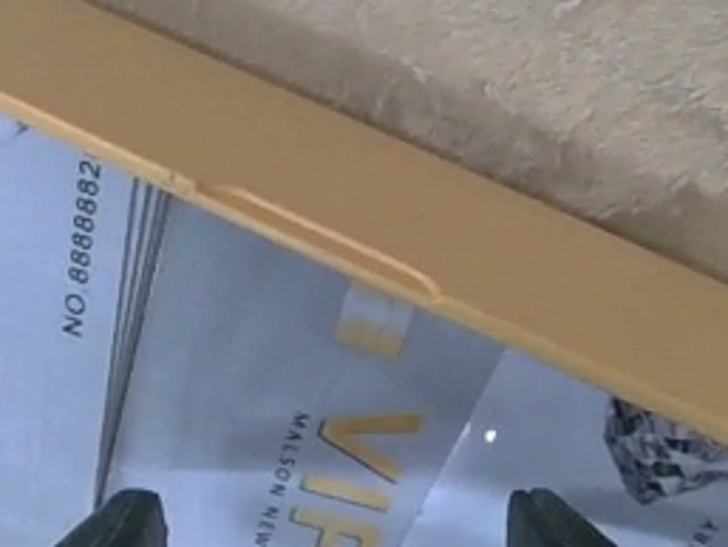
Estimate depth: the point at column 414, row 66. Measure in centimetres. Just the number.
15.2
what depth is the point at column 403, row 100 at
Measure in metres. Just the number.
0.154
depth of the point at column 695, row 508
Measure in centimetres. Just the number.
14.6
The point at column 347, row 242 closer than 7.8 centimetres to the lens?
no
